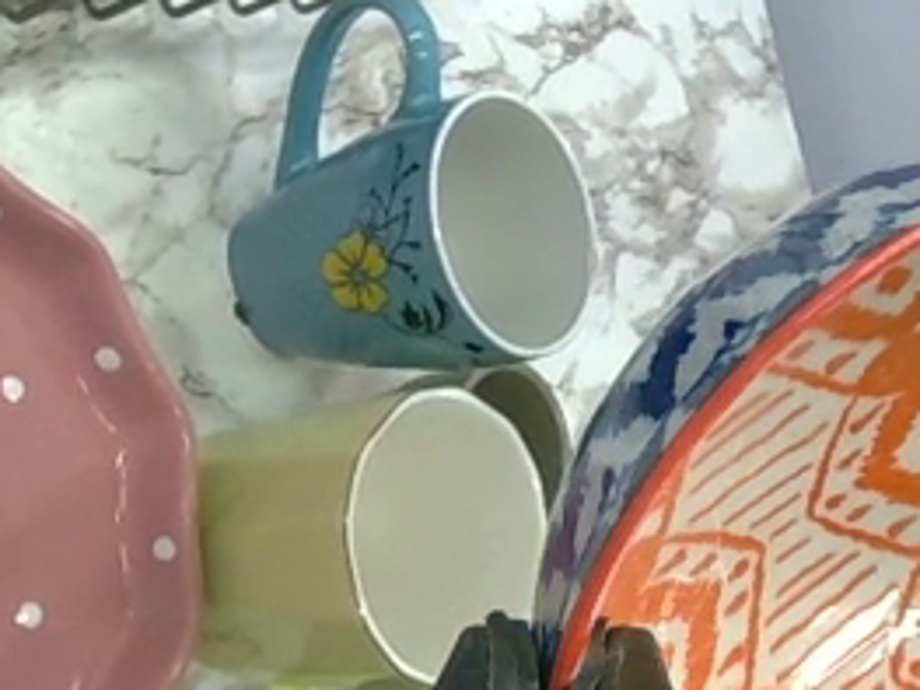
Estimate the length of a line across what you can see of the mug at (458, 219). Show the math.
Physical size ≈ 11.0 cm
Endpoints: (280, 149), (592, 272)
Apparent size = √((592 - 280)² + (272 - 149)²) = 335 px
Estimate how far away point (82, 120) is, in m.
0.415
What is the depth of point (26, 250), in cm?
33.7
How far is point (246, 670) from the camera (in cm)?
39.3
